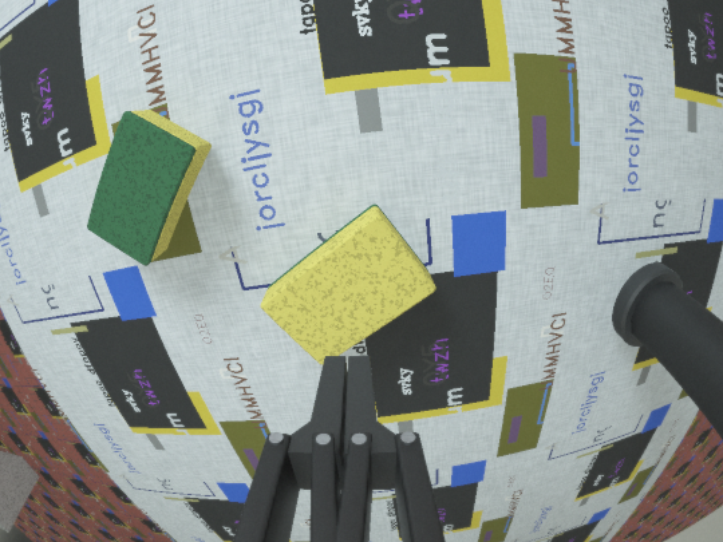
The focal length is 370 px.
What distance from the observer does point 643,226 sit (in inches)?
10.54

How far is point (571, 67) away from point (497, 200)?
12.3 cm

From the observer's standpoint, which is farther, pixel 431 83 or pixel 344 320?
pixel 344 320

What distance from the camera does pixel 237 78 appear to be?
0.723 feet

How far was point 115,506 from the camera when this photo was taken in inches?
60.66

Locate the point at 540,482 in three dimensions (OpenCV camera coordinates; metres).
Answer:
(0.256, 0.302, 0.422)

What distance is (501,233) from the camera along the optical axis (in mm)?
271

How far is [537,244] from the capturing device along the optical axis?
27.5cm

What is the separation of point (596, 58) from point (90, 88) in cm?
39.6

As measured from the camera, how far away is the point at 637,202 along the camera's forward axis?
258 mm

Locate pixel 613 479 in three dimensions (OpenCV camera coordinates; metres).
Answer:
(0.429, 0.352, 0.447)

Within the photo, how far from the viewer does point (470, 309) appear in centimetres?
29.8

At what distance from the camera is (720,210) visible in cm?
25.8

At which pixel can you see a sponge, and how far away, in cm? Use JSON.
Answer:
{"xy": [348, 287], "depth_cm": 25.1}

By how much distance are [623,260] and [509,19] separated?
0.232 meters

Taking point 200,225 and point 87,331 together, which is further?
point 87,331

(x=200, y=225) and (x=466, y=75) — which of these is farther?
(x=200, y=225)

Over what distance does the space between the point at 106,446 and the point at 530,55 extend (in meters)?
0.637
